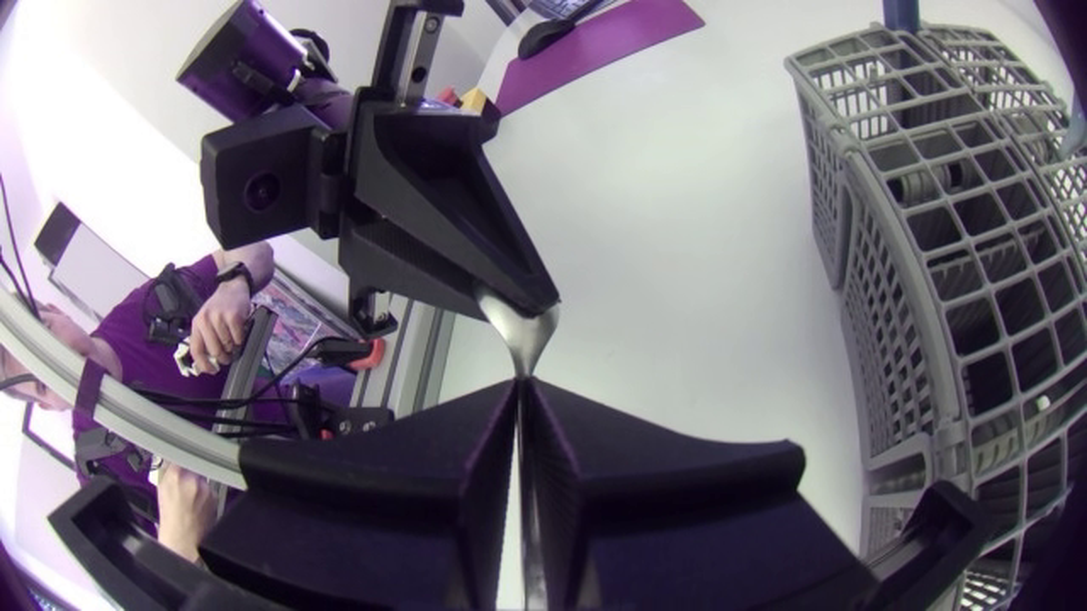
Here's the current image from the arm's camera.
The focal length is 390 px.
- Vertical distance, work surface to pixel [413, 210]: 0.164 metres.
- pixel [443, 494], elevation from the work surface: 0.179 metres.
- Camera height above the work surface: 0.208 metres.
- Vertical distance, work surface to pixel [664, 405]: 0.000 metres.
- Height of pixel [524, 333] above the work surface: 0.131 metres.
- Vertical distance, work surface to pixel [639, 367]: 0.000 metres.
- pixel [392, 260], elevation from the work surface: 0.154 metres.
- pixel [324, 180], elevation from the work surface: 0.186 metres.
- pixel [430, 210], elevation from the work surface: 0.162 metres.
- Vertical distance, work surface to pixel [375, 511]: 0.182 metres.
